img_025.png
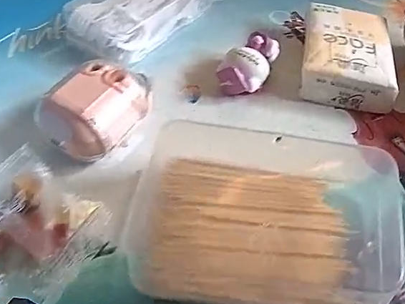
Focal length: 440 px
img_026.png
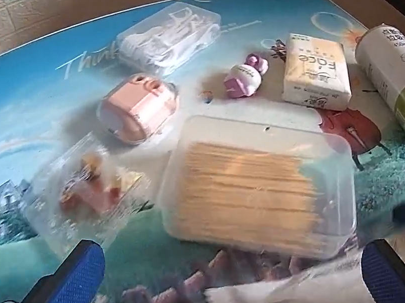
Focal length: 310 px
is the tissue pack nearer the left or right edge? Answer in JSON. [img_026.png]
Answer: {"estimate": "right"}
